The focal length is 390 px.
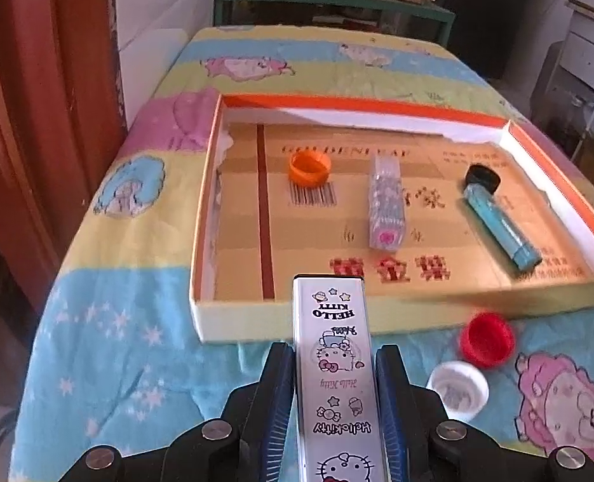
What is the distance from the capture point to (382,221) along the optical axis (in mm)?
234

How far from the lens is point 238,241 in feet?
0.783

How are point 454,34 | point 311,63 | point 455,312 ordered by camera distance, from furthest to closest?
point 454,34 → point 311,63 → point 455,312

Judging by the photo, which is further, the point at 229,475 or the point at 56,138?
the point at 56,138

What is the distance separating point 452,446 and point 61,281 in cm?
22.8

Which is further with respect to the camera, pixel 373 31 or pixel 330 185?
pixel 373 31

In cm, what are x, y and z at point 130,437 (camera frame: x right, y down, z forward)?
(-7.7, 8.6, 14.9)

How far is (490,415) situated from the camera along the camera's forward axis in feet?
0.546

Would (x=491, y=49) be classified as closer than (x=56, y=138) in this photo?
No

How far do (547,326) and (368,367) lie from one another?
16.5 cm

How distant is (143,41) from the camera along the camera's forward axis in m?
0.366

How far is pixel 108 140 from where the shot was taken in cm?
30.9

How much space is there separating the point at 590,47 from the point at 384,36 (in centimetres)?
112.4

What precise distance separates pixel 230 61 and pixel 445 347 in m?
0.464

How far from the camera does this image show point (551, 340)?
0.199m

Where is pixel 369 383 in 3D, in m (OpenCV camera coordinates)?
(0.021, 0.043, 0.112)

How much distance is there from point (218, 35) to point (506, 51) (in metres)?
2.247

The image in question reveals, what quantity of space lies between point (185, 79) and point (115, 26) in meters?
0.163

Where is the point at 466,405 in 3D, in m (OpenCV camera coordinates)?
(0.080, 0.079, 0.163)

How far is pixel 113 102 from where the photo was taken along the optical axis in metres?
0.307

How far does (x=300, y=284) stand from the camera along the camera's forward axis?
5.21 inches

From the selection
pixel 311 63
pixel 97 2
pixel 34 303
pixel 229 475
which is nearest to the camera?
pixel 229 475

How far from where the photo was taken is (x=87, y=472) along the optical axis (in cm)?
6.4
